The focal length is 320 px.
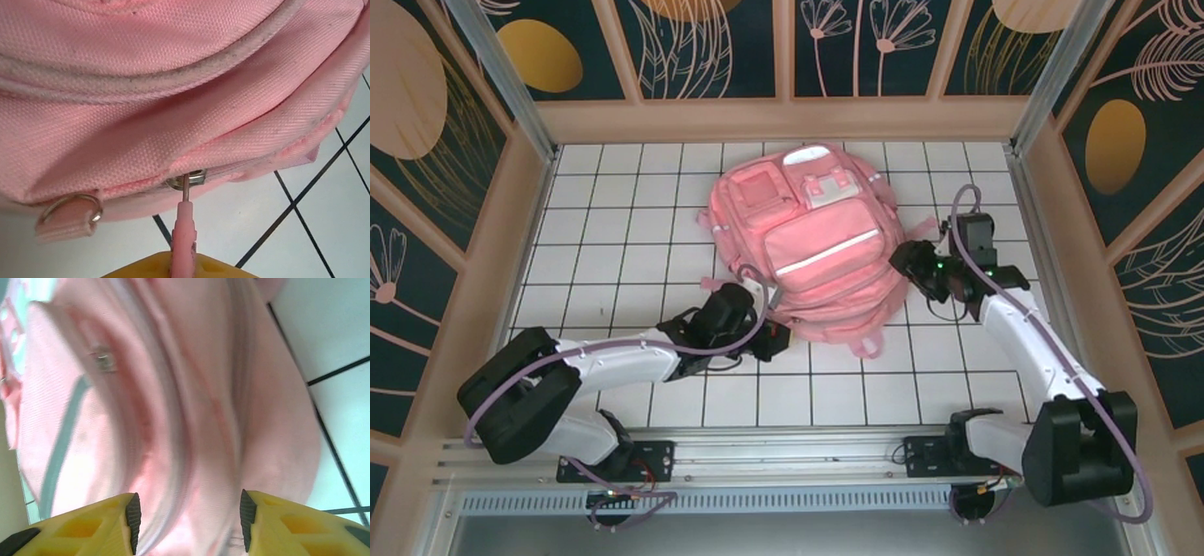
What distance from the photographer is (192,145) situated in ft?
0.281

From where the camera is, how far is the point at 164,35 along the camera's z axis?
0.266 feet

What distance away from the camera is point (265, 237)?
0.206 metres

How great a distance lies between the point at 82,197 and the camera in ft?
0.259

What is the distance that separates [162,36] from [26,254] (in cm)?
10.5

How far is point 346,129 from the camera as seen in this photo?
0.992 ft

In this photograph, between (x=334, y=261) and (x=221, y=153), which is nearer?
(x=221, y=153)

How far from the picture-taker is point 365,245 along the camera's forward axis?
268mm

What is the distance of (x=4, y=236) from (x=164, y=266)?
82 millimetres

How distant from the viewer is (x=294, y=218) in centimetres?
22.7

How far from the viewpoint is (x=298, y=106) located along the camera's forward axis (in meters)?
0.099

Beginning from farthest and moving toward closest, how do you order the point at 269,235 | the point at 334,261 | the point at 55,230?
the point at 334,261, the point at 269,235, the point at 55,230

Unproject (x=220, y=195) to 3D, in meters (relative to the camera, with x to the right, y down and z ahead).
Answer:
(0.022, 0.035, 0.194)

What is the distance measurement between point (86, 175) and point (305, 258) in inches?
7.69

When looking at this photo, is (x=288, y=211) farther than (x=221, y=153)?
Yes

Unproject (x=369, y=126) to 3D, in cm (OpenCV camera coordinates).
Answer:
(18.8, -1.2, 33.1)

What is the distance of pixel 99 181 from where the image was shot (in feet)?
0.257

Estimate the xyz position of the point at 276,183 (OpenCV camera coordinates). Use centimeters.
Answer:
(6.5, 3.2, 22.7)

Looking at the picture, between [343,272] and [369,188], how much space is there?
9.3 centimetres

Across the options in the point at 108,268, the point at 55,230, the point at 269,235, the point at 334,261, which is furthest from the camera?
the point at 334,261

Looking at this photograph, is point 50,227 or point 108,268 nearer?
point 50,227

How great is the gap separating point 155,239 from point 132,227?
0.58 inches

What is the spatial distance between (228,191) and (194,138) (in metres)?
0.121
